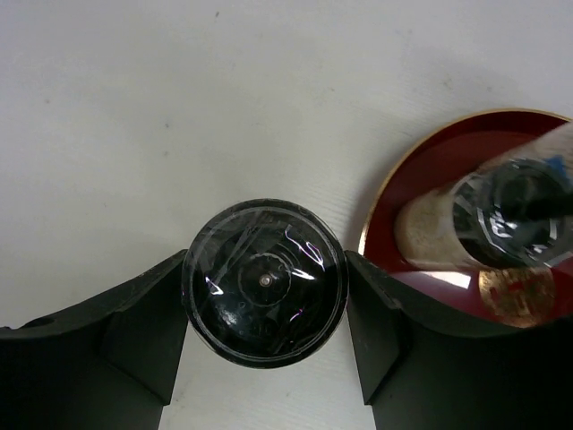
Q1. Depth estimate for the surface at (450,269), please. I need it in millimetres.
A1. 252 millimeters

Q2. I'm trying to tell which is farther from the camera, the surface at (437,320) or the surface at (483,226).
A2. The surface at (483,226)

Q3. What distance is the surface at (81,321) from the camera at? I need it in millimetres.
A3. 76 millimeters

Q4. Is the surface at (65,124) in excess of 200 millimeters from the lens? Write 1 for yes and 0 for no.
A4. 1

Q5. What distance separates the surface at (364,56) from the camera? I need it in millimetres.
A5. 318 millimeters

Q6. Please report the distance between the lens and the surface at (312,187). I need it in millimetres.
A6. 296 millimeters

